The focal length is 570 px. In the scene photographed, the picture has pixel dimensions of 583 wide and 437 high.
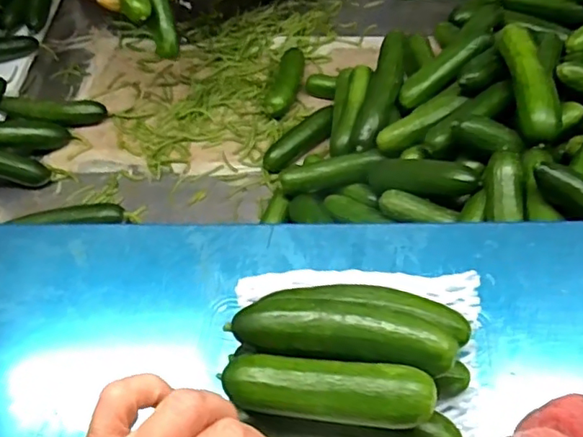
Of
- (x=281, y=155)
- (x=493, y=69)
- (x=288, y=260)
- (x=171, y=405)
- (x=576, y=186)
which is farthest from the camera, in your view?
(x=281, y=155)

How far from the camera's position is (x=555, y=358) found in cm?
34.5

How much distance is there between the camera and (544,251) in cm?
38.3

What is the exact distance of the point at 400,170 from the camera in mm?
550

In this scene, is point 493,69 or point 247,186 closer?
point 493,69

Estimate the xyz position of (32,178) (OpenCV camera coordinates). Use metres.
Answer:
(-0.311, -0.048, 0.680)

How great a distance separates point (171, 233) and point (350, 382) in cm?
20.0

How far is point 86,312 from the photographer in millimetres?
392

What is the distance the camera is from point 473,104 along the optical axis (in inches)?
22.72

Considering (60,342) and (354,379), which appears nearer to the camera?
(354,379)

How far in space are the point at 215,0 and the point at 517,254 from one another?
64.5 cm

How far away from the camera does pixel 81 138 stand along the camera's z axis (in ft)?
2.363

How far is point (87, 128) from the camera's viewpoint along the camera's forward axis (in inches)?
28.68

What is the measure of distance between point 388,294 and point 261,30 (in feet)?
1.915

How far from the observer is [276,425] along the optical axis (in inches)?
11.91

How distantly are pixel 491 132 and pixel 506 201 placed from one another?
76 mm

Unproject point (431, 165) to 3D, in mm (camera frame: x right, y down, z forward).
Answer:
(130, -49, 528)

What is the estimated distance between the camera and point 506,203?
47.8 centimetres

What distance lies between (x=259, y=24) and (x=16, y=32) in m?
0.336

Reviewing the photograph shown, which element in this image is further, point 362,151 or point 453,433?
point 362,151

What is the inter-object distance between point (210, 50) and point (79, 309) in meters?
0.504

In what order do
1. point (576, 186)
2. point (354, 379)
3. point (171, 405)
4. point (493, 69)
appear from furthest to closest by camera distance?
point (493, 69) → point (576, 186) → point (354, 379) → point (171, 405)

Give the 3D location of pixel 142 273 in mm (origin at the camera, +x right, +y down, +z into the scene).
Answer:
(-107, 39, 405)
